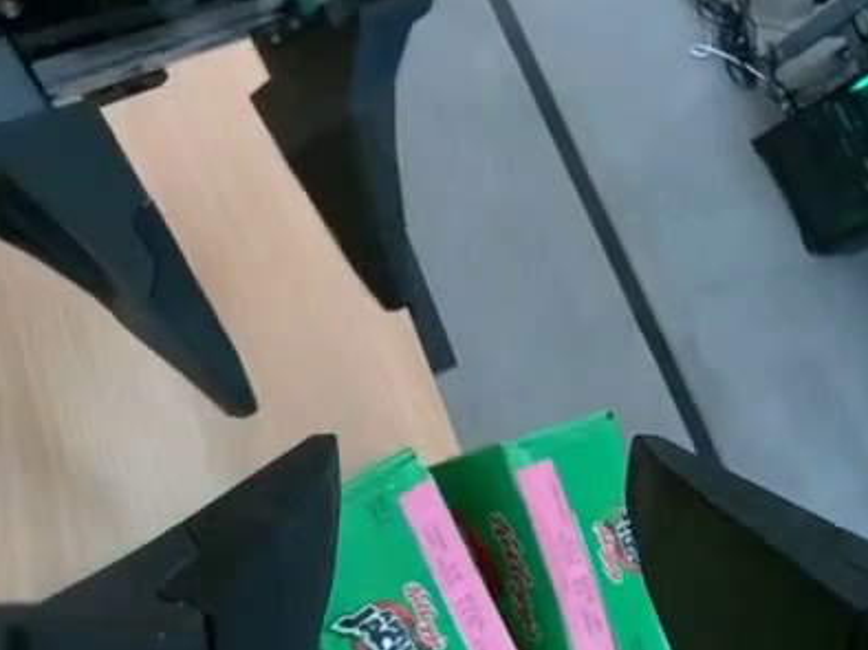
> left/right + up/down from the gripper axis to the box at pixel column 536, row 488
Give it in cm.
1.9 centimetres right and 4.3 centimetres down.
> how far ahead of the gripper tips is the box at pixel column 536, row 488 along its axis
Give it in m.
About 0.064 metres.
